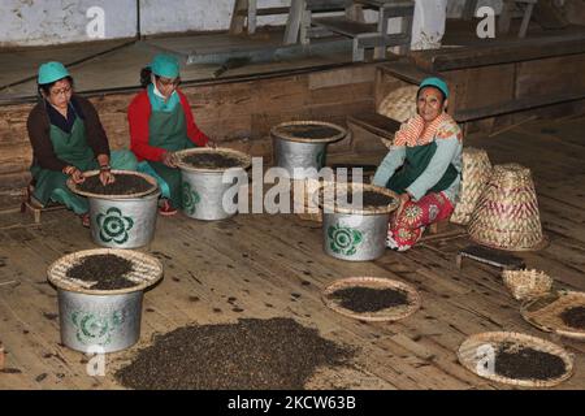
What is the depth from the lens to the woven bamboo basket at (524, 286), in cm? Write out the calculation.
Edge pixels: (503, 283), (553, 281)
Real size across the line of sight ≈ 32.2 cm
Size in the image = √((553 − 503)² + (283 − 281)²) = 50 px
Focal length ≈ 950 px
Depth = focal length × real size ÷ size in the image = 950 × 32.2 ÷ 50 = 611.8 cm
